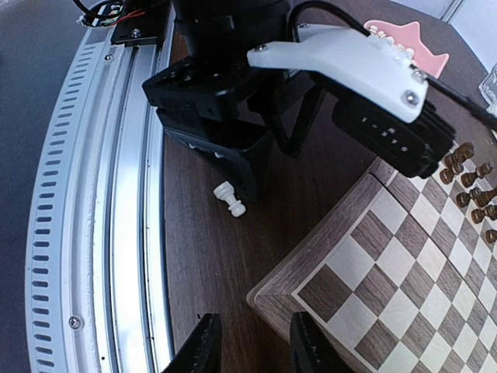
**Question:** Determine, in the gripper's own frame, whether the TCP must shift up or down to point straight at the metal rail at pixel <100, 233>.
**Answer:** Go down.

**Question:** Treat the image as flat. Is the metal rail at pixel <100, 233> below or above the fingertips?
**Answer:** In the image, the metal rail at pixel <100, 233> is above the fingertips.

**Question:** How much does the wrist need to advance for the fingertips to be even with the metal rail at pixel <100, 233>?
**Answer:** 8.9 cm in the pointing direction.

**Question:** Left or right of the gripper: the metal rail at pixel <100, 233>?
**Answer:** For the metal rail at pixel <100, 233>, it's left.

